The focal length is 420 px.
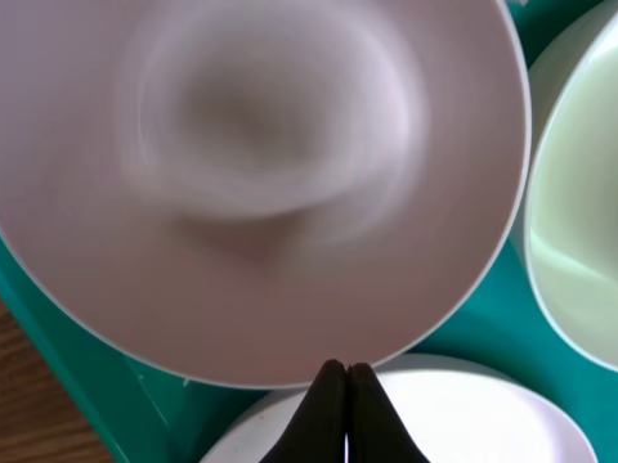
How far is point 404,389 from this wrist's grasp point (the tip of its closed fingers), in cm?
8.8

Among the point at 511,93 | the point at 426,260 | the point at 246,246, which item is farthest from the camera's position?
the point at 246,246

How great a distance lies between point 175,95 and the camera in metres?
0.127

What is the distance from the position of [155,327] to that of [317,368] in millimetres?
46

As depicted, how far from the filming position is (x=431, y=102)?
0.392ft

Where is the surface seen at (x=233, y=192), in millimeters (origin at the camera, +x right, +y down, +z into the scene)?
(-24, -13, 139)

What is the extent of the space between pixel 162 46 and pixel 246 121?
0.030 m

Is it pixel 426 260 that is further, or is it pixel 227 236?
pixel 227 236

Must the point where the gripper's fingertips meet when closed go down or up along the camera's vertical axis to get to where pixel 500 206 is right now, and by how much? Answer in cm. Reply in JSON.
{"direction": "up", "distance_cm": 4.0}

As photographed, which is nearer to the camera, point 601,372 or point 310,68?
point 310,68

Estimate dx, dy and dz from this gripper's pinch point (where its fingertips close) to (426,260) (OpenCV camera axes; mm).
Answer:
(27, -25, 25)

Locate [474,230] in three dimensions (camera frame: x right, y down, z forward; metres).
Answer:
(0.045, 0.000, 0.110)

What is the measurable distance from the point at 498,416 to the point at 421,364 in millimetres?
56

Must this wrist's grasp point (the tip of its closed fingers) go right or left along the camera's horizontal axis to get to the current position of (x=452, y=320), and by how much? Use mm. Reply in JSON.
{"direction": "right", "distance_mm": 49}

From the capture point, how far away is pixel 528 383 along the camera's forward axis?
0.175 m

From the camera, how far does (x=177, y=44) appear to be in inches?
4.80

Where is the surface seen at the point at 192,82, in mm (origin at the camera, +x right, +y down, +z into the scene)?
(-34, -44, 127)

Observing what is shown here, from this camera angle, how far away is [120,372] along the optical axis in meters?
0.171

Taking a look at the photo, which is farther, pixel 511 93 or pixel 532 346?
pixel 532 346

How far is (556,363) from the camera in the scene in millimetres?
171

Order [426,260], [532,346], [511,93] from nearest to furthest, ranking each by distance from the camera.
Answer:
[511,93] < [426,260] < [532,346]

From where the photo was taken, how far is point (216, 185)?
5.43 inches

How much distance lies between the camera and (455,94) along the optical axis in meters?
0.112

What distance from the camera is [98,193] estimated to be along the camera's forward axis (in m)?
0.121

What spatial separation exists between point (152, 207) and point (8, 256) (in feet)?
0.177

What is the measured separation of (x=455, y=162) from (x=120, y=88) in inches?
3.79

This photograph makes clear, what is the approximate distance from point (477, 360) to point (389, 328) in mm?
78
